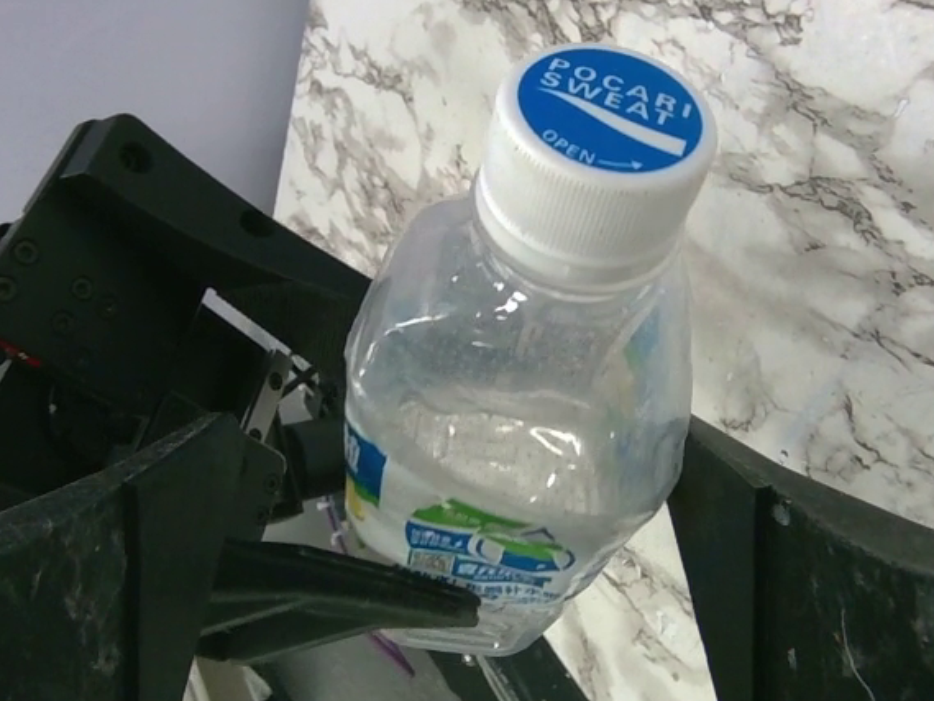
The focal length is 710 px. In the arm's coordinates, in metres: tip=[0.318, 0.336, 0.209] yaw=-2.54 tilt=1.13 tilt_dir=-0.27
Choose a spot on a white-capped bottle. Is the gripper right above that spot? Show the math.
White-capped bottle: pixel (517, 343)
Where the gripper would land: (870, 350)
Gap right in the picture ~ 0.037 m (measured in the arm's xy plane; from this camera angle, the point appears left of the landing spot)
Gap up in the picture ~ 0.021 m
Picture right, in the arm's axes = (cos(yaw), sin(yaw)) = (cos(-2.54), sin(-2.54)) = (-0.824, -0.566)
Picture up, in the arm's axes = (-sin(yaw), cos(yaw)) = (0.566, -0.824)
Move = gap right * picture right + gap up * picture up = 0.037 * (-0.824, -0.566) + 0.021 * (0.566, -0.824) = (-0.019, -0.038) m
Goal = tip + move = (0.318, 0.336) + (-0.019, -0.038) = (0.299, 0.298) m
Length of the move = sqrt((-0.019)**2 + (-0.038)**2) = 0.042 m
Lined up (within 0.02 m)? 0.042 >= 0.02, so no
